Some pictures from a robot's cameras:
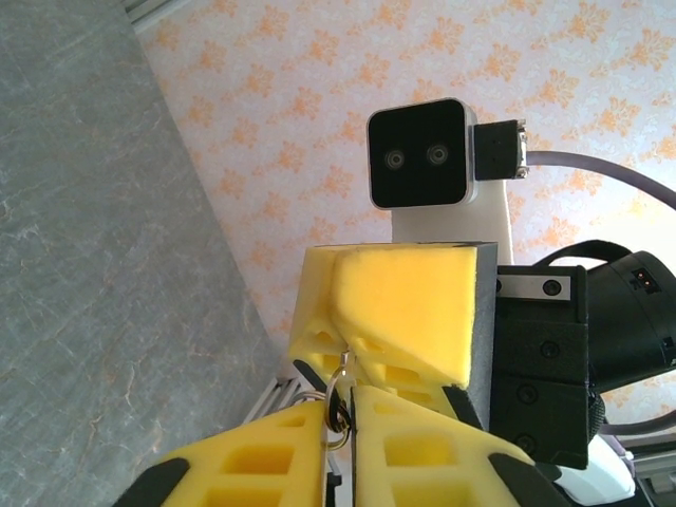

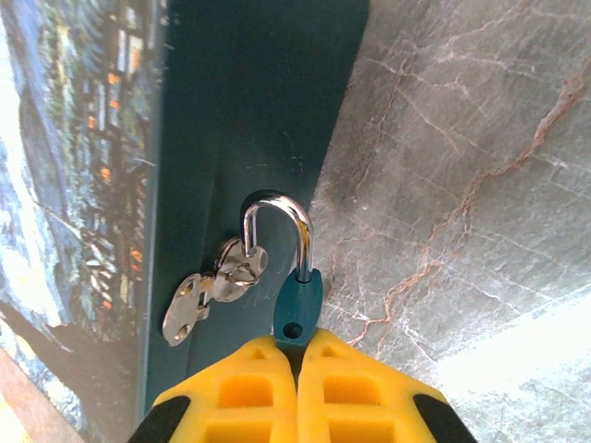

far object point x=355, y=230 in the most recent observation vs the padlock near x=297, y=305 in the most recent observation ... Point x=355, y=230 in the most recent observation.
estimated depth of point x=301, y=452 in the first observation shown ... 6.6cm.
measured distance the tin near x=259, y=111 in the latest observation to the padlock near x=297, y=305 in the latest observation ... 4.7cm.
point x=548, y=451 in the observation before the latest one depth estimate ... 12.5cm.
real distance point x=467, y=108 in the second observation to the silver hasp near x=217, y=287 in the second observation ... 8.6cm.
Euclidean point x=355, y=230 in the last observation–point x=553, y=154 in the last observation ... 6.3cm.
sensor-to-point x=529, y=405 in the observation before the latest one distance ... 13.2cm.
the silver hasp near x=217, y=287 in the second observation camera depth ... 10.0cm.
